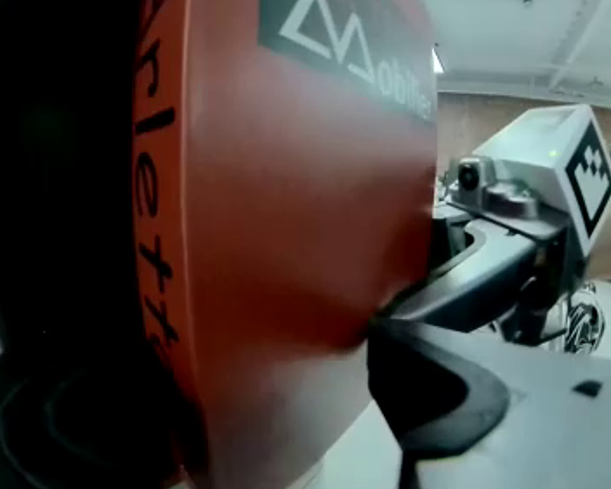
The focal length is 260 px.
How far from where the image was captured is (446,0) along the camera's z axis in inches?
71.29

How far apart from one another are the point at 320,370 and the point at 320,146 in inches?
3.56

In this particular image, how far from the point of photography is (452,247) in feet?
0.579

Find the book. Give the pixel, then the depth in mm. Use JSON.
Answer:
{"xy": [289, 203], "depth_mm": 74}

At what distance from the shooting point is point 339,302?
0.108m

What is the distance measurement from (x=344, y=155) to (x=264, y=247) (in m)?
0.047

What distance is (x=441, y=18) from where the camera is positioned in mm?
2142

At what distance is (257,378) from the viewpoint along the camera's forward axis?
0.082 metres

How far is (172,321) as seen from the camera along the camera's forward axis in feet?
0.208

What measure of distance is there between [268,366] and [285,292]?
1.03 inches

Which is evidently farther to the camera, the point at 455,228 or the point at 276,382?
the point at 455,228

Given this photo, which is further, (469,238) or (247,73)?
(469,238)

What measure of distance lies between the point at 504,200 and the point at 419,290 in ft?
0.267

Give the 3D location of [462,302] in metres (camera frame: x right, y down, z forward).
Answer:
(0.068, 0.027, 0.110)

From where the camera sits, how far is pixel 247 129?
0.057 metres

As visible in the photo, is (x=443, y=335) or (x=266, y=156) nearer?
(x=266, y=156)

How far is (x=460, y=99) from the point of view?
380.2 centimetres

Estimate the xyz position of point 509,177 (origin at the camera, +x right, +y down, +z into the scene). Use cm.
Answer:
(13.2, -3.7, 14.6)
